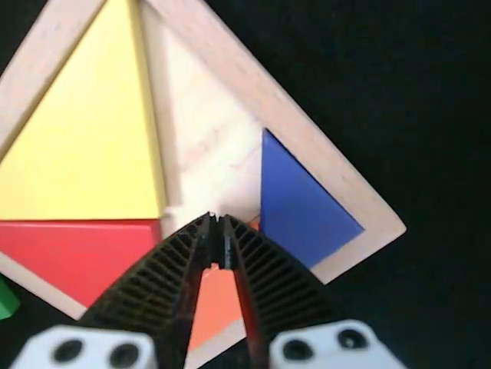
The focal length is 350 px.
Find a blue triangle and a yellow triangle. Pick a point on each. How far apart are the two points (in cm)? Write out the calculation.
Blue triangle: pixel (302, 218), depth: about 11.5 cm
Yellow triangle: pixel (82, 161), depth: about 10.9 cm
Gap in the image plane: about 7.2 cm
Depth gap = 11.5 - 10.9 = 0.6 cm
Distance = sqrt(gap in the image plane^2 + depth gap^2) = sqrt(7.2^2 + 0.6^2) = 7.2 cm
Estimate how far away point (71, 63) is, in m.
0.097
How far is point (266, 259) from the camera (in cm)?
10.4
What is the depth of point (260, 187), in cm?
11.7
